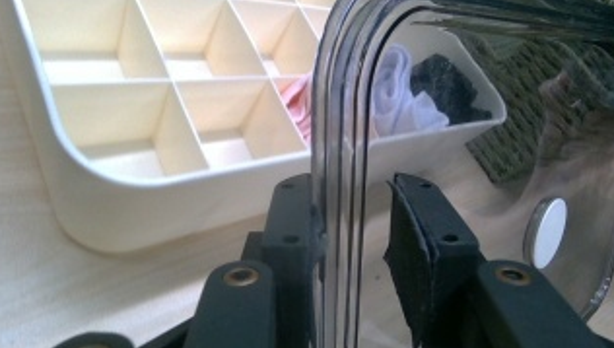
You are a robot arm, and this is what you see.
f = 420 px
The spot at pixel column 325, row 4 further away than the spot at pixel column 78, row 249?
Answer: Yes
Find out if the spot at pixel column 195, row 82 is farther than 10 inches from the camera
Answer: No
Report the depth value at the spot at pixel column 173, row 210.
Answer: 6.5 inches
Assess if the spot at pixel column 506, row 282 is at a larger distance from the camera than the spot at pixel column 63, row 168.
Answer: No
the depth at the spot at pixel column 204, row 220?
Answer: 7.8 inches
I want to know how far the spot at pixel column 204, row 220 is from the spot at pixel column 195, row 82.
Answer: 2.7 inches
